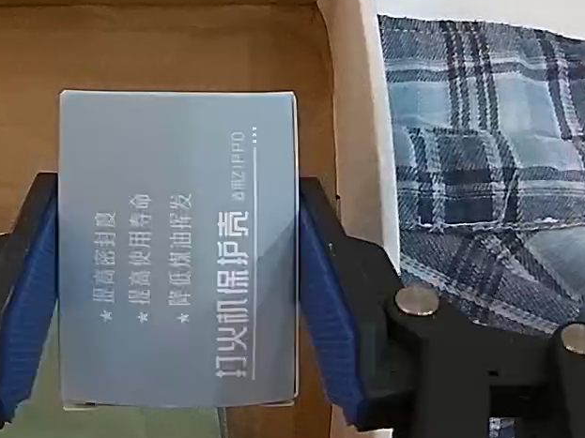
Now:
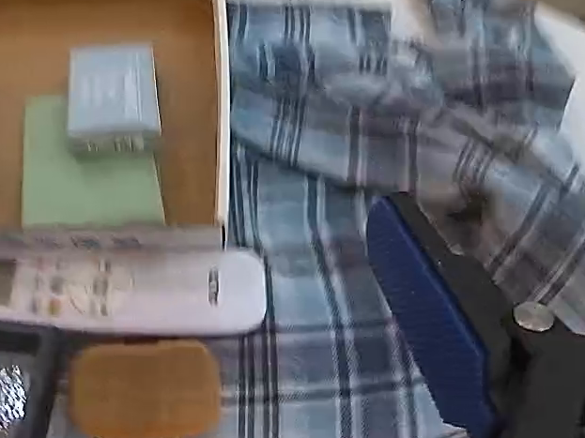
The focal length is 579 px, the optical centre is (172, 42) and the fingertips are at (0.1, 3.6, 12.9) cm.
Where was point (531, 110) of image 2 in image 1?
out of view
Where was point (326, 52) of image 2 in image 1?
[529, 159]
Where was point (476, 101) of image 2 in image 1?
out of view
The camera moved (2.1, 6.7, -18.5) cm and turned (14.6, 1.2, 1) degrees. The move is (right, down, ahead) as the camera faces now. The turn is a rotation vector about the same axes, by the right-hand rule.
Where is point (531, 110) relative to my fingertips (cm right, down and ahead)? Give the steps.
In image 1: out of view, so can't triangulate
Depth ≈ 26.6 cm
Right of the camera ≈ 19.3 cm
Down from the camera ≈ 3.7 cm
Offset = (right, down, depth) - fingertips = (19.3, 3.7, 26.6) - (0.1, 3.6, 12.9) = (19.2, 0.1, 13.7) cm
Between the fingers? no
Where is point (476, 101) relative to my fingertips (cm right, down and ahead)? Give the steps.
In image 1: out of view, so can't triangulate
Depth ≈ 28.1 cm
Right of the camera ≈ 16.5 cm
Down from the camera ≈ 3.2 cm
Offset = (right, down, depth) - fingertips = (16.5, 3.2, 28.1) - (0.1, 3.6, 12.9) = (16.4, -0.4, 15.2) cm
Between the fingers? no
